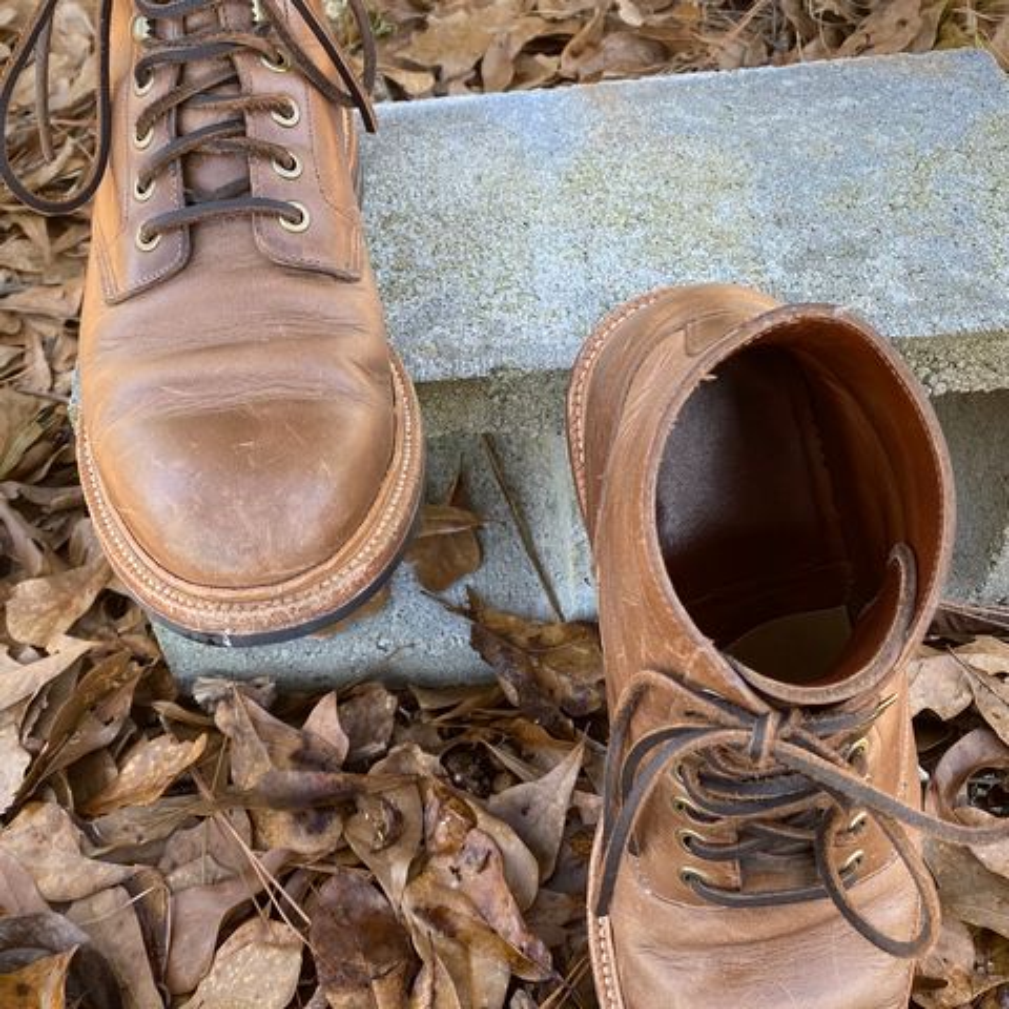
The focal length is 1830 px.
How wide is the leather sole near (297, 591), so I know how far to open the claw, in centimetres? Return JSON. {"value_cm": 9.8}
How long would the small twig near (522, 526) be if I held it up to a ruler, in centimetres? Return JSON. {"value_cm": 8.1}
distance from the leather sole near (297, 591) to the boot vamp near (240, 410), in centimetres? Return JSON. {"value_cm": 6.0}
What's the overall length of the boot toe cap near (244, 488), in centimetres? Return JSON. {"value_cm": 8.7}
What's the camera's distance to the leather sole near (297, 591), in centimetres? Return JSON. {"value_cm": 58.7}
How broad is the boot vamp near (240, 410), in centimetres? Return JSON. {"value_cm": 9.9}
